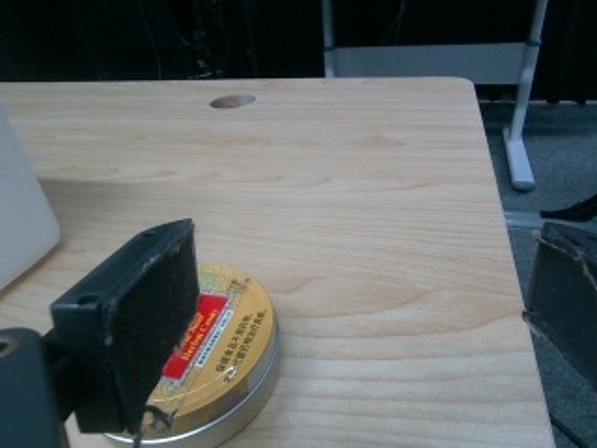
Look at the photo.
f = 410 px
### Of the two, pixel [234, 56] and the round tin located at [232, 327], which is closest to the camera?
the round tin located at [232, 327]

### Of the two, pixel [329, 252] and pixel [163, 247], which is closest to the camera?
pixel [163, 247]

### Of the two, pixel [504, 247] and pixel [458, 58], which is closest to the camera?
pixel [504, 247]

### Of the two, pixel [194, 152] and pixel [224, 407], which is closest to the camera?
pixel [224, 407]

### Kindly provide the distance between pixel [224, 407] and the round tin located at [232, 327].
2.7 cm

